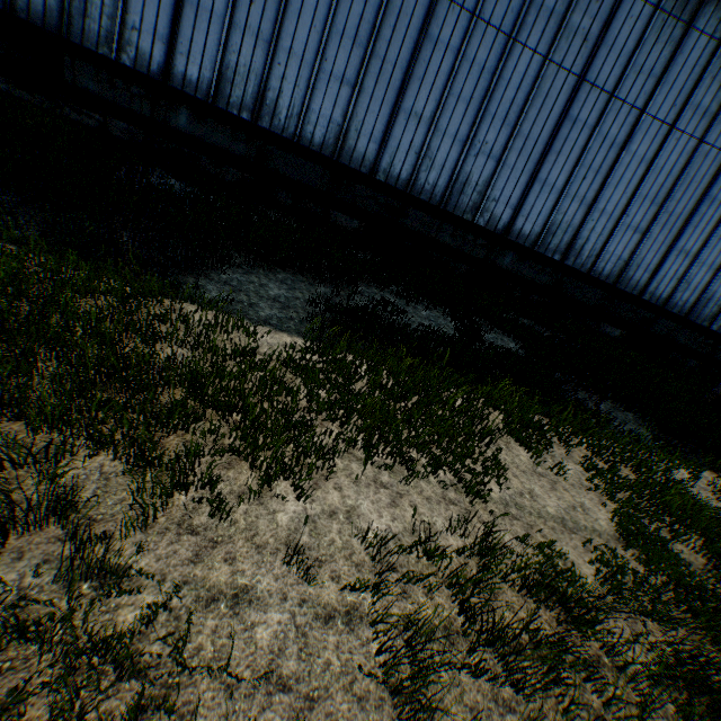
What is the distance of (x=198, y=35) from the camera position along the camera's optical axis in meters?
11.2

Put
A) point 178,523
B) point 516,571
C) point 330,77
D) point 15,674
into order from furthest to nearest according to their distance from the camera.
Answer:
point 330,77, point 516,571, point 178,523, point 15,674

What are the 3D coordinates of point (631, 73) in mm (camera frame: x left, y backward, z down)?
(-9729, -12945, -10296)

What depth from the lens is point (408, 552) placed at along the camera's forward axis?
383 centimetres

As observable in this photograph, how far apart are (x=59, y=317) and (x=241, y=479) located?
3.01 m

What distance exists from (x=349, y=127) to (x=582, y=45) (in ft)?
28.0

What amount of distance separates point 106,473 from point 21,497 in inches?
22.9

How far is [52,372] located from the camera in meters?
3.80

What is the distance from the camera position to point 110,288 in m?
5.36

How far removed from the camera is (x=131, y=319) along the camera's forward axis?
192 inches

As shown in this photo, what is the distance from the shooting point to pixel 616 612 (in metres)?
4.38

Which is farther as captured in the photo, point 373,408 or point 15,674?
point 373,408

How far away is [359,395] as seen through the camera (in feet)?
18.1

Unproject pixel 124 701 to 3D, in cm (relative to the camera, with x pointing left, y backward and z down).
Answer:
(151, -230, 217)

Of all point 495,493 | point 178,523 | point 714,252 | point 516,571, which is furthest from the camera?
point 714,252

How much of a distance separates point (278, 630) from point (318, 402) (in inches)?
104

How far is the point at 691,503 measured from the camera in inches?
276

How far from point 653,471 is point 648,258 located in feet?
41.2

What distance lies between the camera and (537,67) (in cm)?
1255

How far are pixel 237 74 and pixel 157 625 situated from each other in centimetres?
1460

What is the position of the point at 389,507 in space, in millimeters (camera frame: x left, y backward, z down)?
(-345, -4324, 1763)

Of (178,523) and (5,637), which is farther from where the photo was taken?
(178,523)

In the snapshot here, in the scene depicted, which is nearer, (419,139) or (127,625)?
(127,625)
